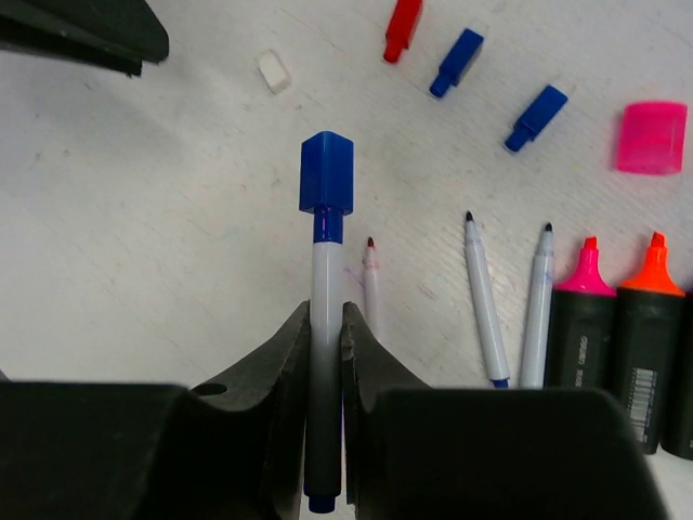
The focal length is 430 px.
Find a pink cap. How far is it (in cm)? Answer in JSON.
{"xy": [653, 129], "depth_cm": 19.3}
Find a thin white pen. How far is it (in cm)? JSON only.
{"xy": [371, 268], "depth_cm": 22.6}
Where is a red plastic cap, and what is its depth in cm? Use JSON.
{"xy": [407, 27], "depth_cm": 22.0}
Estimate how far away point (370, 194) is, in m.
0.23
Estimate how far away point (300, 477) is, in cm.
10.6
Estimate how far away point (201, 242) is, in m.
0.25
